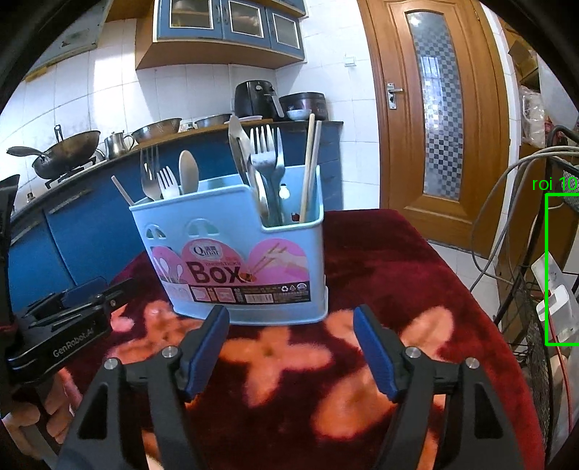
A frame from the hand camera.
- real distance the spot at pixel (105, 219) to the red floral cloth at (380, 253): 68.8 cm.
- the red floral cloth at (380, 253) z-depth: 29.8 cm.
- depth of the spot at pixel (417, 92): 90.3 cm.
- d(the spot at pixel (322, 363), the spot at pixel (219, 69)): 159.9 cm.
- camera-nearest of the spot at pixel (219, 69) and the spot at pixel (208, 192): The spot at pixel (208, 192).
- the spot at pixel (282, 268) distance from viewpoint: 18.7 cm.
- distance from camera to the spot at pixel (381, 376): 6.8 cm.
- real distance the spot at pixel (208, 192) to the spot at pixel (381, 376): 15.8 cm.
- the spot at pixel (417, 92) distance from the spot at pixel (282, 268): 140.2 cm.
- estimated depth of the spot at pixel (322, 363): 16.5 cm.
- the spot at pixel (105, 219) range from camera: 47.5 cm.
